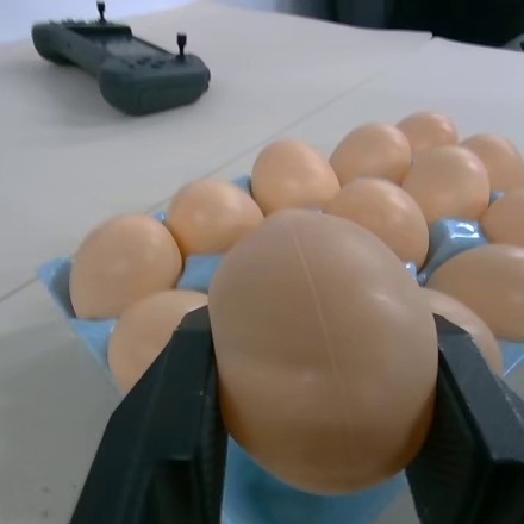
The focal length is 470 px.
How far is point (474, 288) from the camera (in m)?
0.160
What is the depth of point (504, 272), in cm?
15.1
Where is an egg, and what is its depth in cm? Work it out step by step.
Position in the image: (322, 324)
Opposite edges: (217, 364), (436, 336)
Size in the image = sqrt((436 - 217)^2 + (364 - 336)^2) = 221 px
Physical size: about 3.4 cm
Depth = focal length * physical size / size in the image = 470 * 3.4 / 221 = 7.2 cm
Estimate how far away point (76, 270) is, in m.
0.157
